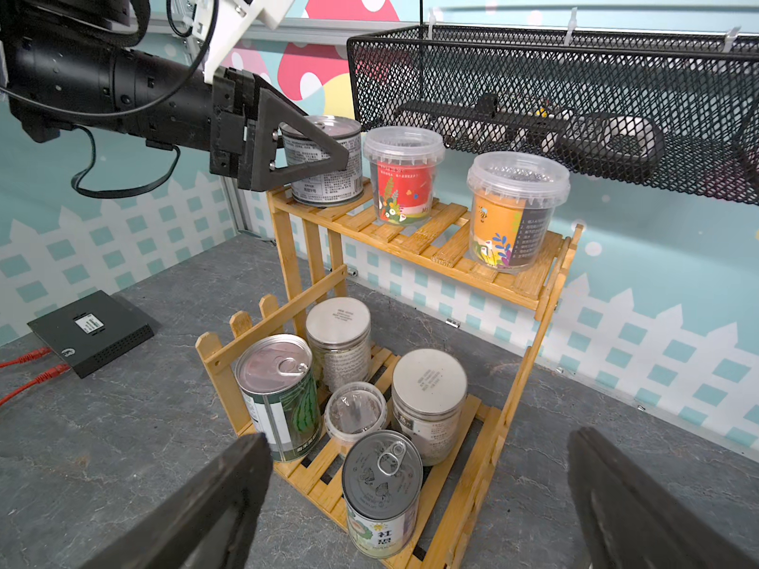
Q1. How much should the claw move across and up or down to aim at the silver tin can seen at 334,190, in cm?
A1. left by 8.3 centimeters, up by 1.9 centimeters

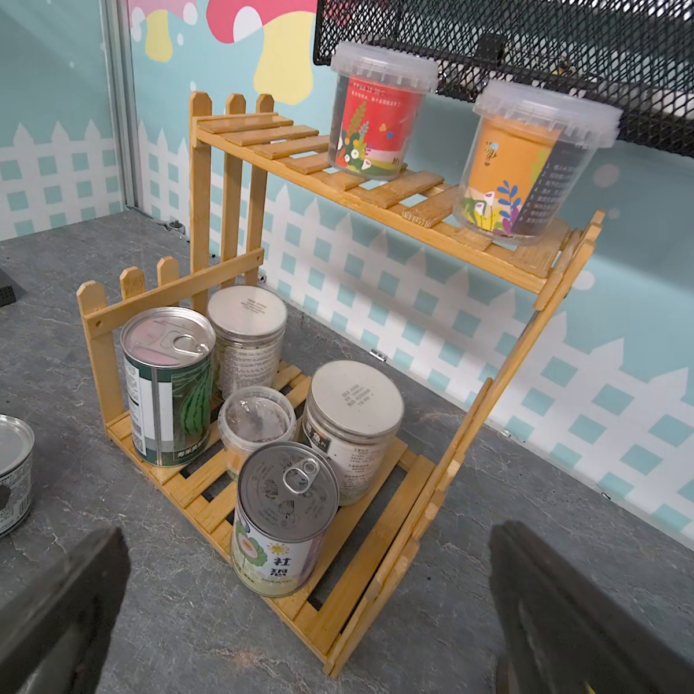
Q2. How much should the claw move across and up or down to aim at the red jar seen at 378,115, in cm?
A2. right by 4.3 centimeters, up by 9.4 centimeters

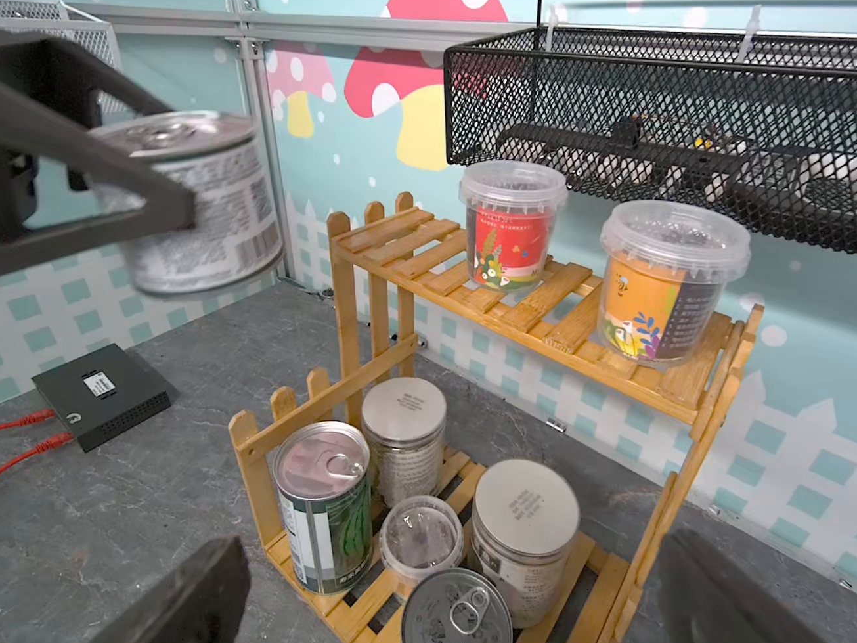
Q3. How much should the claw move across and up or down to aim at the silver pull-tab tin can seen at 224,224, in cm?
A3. left by 10.2 centimeters, up by 3.5 centimeters

